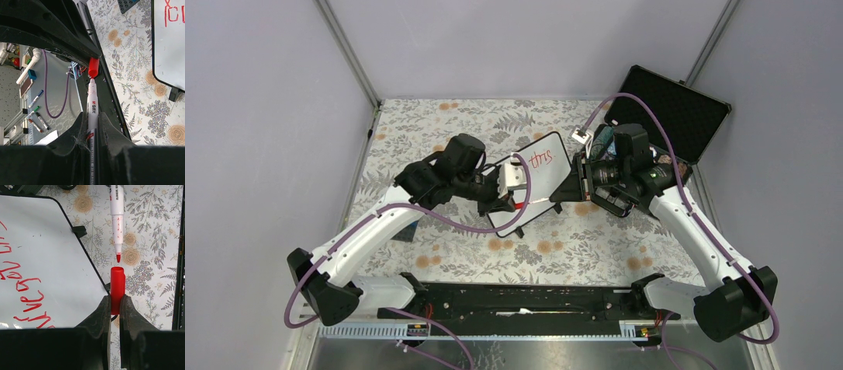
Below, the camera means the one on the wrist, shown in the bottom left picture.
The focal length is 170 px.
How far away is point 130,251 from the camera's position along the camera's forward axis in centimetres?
38.0

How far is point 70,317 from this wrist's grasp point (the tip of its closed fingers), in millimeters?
165

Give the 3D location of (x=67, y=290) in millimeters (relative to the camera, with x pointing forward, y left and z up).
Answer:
(311, 44, -23)

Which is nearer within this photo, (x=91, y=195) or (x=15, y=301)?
(x=15, y=301)

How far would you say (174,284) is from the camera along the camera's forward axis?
13.97 inches

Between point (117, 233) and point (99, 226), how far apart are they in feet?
0.95

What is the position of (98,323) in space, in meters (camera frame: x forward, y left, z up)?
(0.083, -0.003, -0.023)

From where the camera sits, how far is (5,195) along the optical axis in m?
0.33

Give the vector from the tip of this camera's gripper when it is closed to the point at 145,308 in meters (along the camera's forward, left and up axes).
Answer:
(0.217, -0.098, -0.050)

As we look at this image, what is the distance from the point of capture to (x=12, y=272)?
0.28 m

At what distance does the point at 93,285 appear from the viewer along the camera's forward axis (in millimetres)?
347

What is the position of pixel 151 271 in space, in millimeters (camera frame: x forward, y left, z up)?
(368, -136, 13)

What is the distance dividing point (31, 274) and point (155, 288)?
0.25m

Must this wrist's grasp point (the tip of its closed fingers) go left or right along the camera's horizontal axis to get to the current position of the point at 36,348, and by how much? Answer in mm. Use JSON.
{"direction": "left", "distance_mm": 34}

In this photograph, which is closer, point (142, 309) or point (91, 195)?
point (142, 309)

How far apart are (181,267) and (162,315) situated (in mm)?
120

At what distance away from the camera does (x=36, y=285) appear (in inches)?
11.31

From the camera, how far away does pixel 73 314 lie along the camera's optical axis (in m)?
0.30

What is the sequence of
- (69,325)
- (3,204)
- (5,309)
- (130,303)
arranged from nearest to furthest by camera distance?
(130,303), (5,309), (69,325), (3,204)

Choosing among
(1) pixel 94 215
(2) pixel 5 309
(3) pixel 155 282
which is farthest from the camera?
(1) pixel 94 215

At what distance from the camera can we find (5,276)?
269 mm

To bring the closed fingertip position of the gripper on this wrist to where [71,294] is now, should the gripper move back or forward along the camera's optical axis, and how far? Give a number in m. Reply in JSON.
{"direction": "forward", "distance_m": 0.166}

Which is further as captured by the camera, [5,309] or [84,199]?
[84,199]

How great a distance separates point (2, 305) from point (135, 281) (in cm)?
25.5

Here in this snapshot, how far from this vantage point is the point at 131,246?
381mm

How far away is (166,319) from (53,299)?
247 mm

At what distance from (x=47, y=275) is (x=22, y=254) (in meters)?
0.05
